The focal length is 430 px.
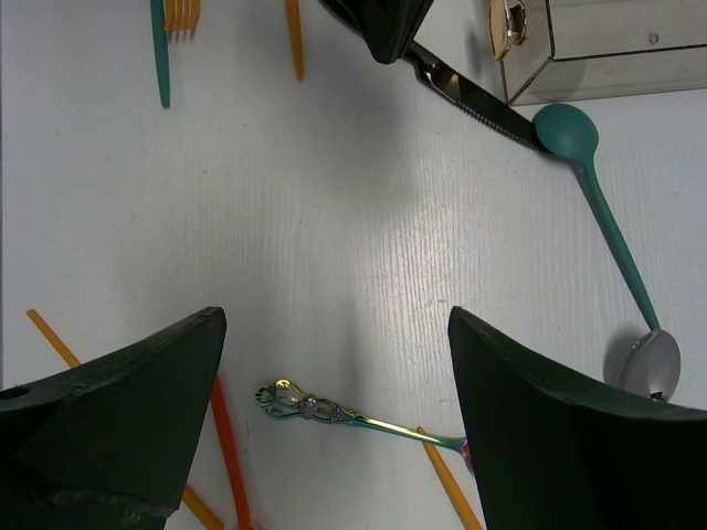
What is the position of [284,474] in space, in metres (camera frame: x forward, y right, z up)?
(0.278, -0.045, -0.131)

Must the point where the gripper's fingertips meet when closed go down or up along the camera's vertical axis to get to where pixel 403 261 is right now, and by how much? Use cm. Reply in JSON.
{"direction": "up", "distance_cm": 2.3}

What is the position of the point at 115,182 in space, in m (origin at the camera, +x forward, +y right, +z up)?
(0.286, -0.159, 0.059)

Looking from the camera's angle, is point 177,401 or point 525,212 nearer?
point 177,401

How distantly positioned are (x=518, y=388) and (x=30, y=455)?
3.35 inches

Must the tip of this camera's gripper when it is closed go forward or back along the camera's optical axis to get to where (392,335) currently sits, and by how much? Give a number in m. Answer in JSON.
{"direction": "forward", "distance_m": 0.136}

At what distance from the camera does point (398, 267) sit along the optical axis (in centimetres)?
28.8

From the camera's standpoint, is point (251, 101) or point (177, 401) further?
point (251, 101)

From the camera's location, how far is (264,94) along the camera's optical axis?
0.957 feet

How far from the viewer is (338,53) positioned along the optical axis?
0.295m

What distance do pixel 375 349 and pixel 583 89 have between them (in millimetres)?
219

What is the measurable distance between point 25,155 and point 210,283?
15.1 cm

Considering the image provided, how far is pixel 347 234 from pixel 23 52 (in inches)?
9.87

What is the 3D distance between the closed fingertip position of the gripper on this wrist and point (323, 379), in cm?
14.4

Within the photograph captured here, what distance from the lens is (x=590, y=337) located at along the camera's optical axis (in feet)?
0.949

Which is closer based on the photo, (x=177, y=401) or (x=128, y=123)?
(x=177, y=401)

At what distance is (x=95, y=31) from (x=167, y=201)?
12.8 centimetres

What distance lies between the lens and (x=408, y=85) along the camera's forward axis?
0.295 metres

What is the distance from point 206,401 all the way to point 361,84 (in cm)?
23.8

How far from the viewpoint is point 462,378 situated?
13.3 centimetres

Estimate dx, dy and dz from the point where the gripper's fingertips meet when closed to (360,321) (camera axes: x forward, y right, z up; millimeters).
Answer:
(136, 11, -17)

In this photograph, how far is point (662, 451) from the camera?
0.049 metres

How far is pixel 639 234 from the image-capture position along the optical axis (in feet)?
0.965

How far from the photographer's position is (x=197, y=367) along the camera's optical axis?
12.5 cm

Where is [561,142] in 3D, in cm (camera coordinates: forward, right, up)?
(28.5, 13.8, 8.5)
